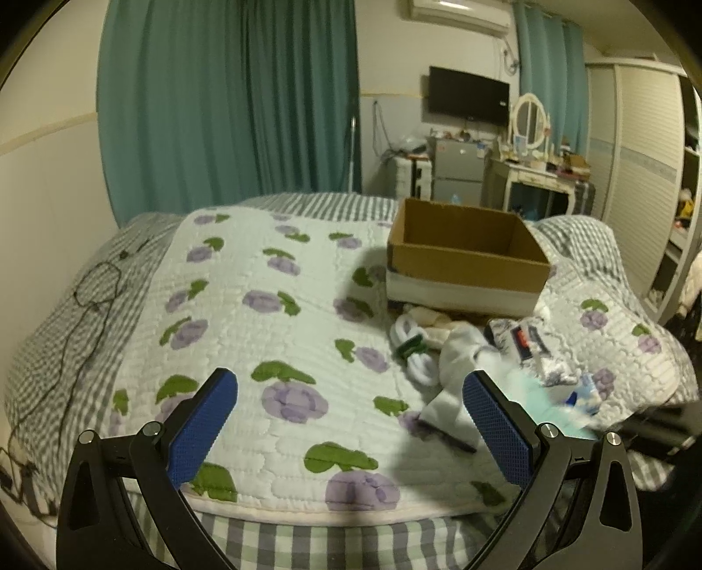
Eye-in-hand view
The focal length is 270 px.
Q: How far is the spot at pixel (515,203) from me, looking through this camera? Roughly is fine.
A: Around 79 in.
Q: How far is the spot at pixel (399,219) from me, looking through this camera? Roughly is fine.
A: Around 15 in.
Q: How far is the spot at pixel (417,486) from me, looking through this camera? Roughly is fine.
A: Around 6 in.
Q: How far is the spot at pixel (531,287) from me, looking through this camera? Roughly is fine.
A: Around 12 in.
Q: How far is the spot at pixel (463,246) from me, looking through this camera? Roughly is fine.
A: Around 18 in.
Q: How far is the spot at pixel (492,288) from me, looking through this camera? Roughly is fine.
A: Around 12 in.
